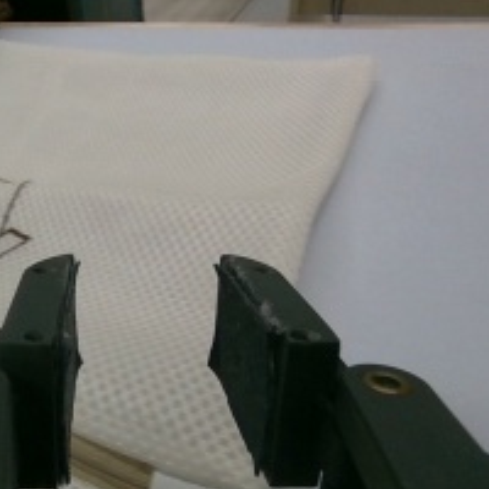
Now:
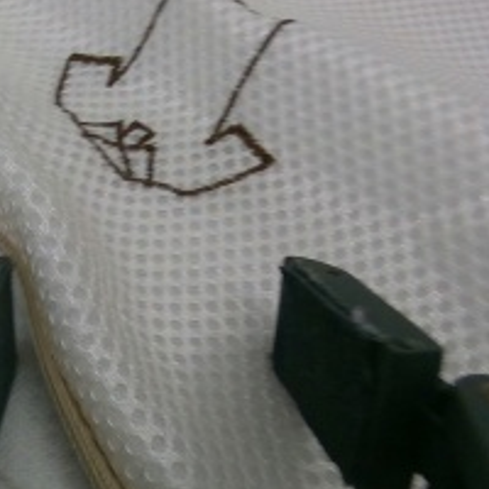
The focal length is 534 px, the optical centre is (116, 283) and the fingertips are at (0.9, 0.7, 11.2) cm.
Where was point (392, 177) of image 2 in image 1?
[92, 228]
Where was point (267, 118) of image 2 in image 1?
[23, 222]
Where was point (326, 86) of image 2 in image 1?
[50, 202]
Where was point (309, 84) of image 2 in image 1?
[40, 203]
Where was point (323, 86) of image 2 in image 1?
[49, 202]
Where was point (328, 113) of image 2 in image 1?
[53, 212]
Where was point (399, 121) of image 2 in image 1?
[94, 205]
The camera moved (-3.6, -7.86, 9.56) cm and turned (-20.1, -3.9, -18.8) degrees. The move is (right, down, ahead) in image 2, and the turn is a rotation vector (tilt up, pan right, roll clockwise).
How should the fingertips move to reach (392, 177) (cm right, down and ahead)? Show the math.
Match in image 1: (92, 228)
Lens distortion: small
Without the rotation = (92, 228) rotated by (20.1, 3.9, 18.8) degrees = (182, 27)
Disparity in x = 182 - 392 = -210 px
Pixels from centre = 182 - 116 = 66 px
Depth = (focal length * move right - pixels from centre * move ahead) / disparity = (534 * (-3.6) - 66 * 9.56) / (-210) = (-1922.4 - 630.96) / (-210) = -2553.36 / (-210) = 12.2 cm
Right of the camera = (x - centre x) * depth / focal length = (392 - 116) * 12.2 / 534 = 6.3 cm
Down from the camera = (y - centre y) * depth / focal length = (177 - 283) * 12.2 / 534 = -2.4 cm
Offset = (right, down, depth) - fingertips = (6.3, -2.4, 12.2) - (0.9, 0.7, 11.2) = (5.4, -3.1, 1.0) cm
Would closing now pinch that exact spot? no
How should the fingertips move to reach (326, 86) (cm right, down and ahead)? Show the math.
Match in image 1: (50, 202)
Lens distortion: small
Without the rotation = (50, 202) rotated by (20.1, 3.9, 18.8) degrees = (147, -19)
Disparity in x = 147 - 326 = -179 px
Pixels from centre = 147 - 116 = 31 px
Depth = (focal length * move right - pixels from centre * move ahead) / disparity = (534 * (-3.6) - 31 * 9.56) / (-179) = (-1922.4 - 296.36) / (-179) = -2218.76 / (-179) = 12.4 cm
Right of the camera = (x - centre x) * depth / focal length = (326 - 116) * 12.4 / 534 = 4.9 cm
Down from the camera = (y - centre y) * depth / focal length = (86 - 283) * 12.4 / 534 = -4.6 cm
Offset = (right, down, depth) - fingertips = (4.9, -4.6, 12.4) - (0.9, 0.7, 11.2) = (4.0, -5.3, 1.2) cm
Would closing now pinch that exact spot? no
